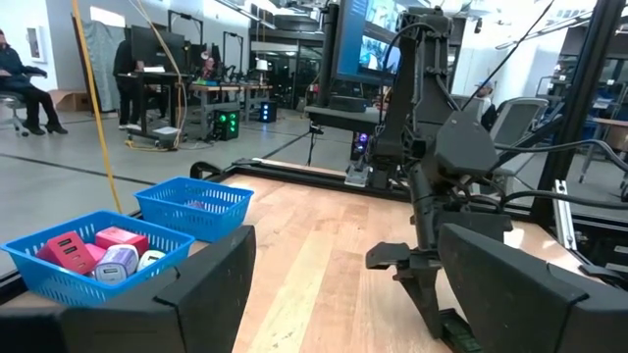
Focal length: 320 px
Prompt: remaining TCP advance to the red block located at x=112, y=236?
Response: About 22.5cm, forward only.

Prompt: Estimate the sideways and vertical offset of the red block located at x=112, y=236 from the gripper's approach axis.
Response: It's 24.9cm to the left and 13.2cm down in the gripper's frame.

